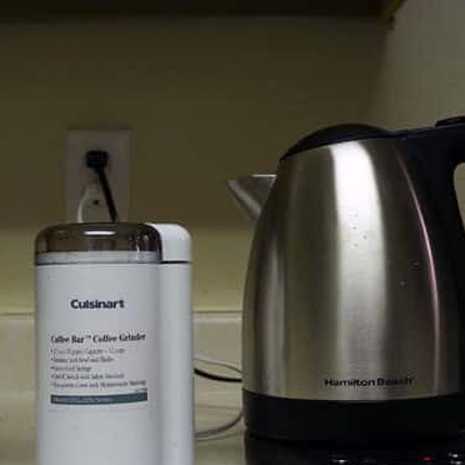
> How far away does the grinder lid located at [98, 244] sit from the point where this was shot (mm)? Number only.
647
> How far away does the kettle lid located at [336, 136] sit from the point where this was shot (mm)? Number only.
673
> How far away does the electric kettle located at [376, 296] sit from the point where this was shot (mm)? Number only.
642
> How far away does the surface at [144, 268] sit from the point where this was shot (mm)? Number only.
656
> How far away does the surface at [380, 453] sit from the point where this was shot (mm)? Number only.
637
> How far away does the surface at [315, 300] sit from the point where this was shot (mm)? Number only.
653
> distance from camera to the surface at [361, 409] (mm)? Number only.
637
